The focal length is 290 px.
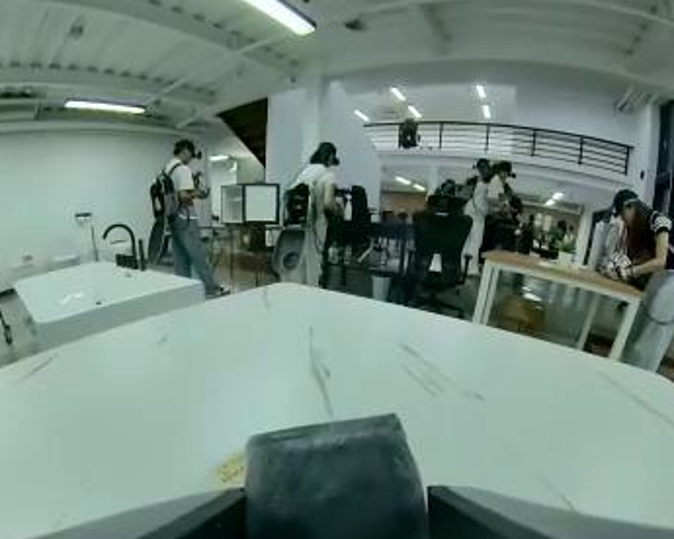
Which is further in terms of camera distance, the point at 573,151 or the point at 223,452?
the point at 573,151

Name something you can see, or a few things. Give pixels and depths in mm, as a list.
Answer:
- white marbled table [94, 426]: 160 mm

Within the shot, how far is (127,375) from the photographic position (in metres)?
0.23

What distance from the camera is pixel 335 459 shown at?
88 mm

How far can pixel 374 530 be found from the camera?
0.244 feet

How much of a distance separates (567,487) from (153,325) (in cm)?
47.3

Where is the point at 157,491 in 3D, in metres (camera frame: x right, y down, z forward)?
(-0.103, 0.118, 0.117)

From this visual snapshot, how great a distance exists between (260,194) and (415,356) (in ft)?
10.96

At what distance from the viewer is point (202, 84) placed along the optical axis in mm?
4300

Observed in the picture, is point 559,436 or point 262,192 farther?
point 262,192

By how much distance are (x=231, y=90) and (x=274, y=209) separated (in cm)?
255.0

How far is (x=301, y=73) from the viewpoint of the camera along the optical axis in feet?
12.31

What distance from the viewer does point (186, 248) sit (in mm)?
3063

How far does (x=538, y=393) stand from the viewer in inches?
9.54

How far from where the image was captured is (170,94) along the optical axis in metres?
4.09

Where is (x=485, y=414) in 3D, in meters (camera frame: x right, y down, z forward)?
(0.125, 0.115, 0.207)

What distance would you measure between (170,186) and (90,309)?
230.5cm

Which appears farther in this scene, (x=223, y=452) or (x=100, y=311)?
(x=100, y=311)
